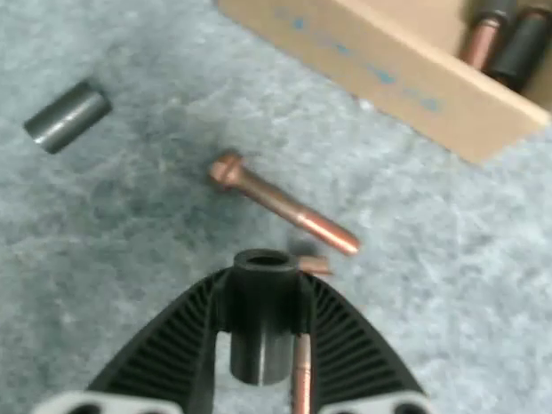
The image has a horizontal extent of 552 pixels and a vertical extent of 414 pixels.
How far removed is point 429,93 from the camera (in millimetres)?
166

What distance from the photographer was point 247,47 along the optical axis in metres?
0.202

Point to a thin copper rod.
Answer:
[300, 383]

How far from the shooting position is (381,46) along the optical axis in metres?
0.158

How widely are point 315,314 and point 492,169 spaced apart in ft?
0.450

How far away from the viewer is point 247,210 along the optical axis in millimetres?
184

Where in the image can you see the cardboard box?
(364,59)

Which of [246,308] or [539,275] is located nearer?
[246,308]

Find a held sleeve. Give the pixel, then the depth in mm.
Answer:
(259, 320), 111 mm

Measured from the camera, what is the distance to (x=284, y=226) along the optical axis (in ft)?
0.601

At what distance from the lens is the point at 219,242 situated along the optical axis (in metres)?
0.181

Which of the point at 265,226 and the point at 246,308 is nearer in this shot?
the point at 246,308

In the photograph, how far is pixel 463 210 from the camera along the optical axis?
7.38 inches

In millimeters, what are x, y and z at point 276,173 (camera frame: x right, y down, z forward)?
(0, -16, 189)

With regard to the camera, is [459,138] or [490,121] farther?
[459,138]

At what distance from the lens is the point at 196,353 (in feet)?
0.294

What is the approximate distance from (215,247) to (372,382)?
0.111 meters

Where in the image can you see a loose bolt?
[284, 203]

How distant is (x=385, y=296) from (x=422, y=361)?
31mm

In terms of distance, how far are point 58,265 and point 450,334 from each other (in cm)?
17.3

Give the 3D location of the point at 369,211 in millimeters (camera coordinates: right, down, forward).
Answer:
(44, 2, 186)
